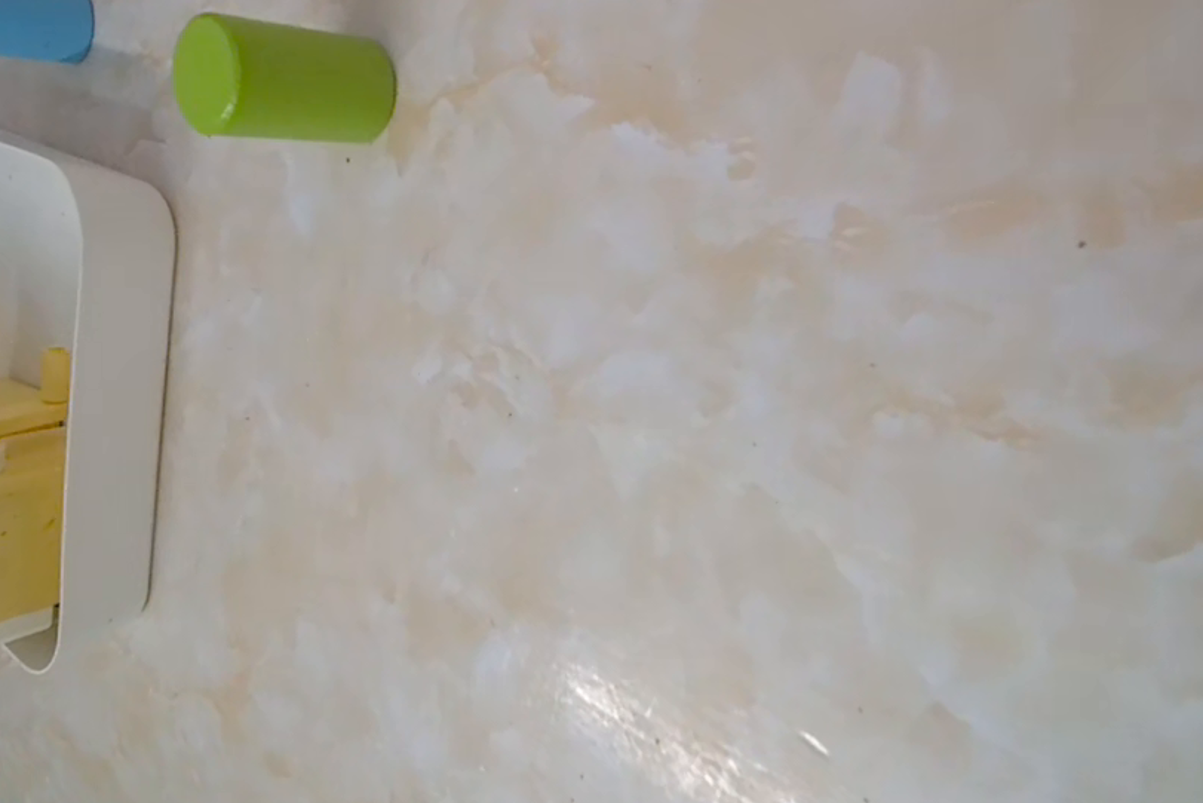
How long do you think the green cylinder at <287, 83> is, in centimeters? 6.1 cm
